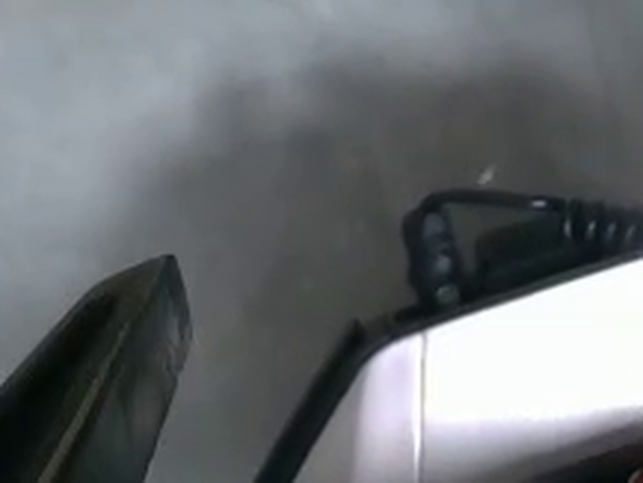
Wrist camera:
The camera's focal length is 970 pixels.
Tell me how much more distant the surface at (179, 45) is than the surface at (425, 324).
216 millimetres
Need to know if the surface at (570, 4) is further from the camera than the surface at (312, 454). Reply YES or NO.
YES
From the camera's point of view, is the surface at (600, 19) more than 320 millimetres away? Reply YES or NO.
YES
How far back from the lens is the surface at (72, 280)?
674 millimetres
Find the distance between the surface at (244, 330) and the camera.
683 millimetres
